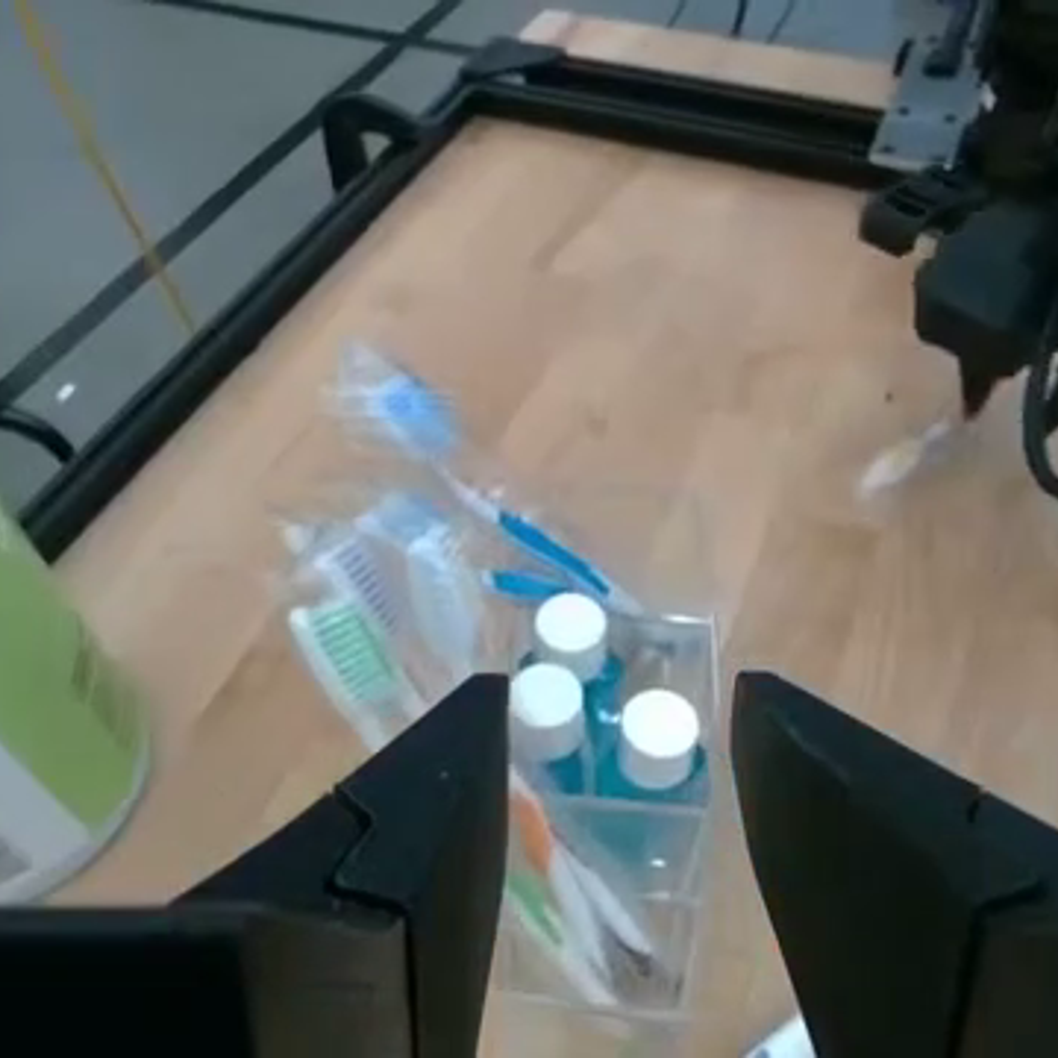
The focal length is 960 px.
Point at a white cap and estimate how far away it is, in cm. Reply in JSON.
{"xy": [659, 718], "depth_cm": 27.2}
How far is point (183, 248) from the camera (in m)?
2.124
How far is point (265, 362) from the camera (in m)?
0.527
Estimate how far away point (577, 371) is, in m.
0.512
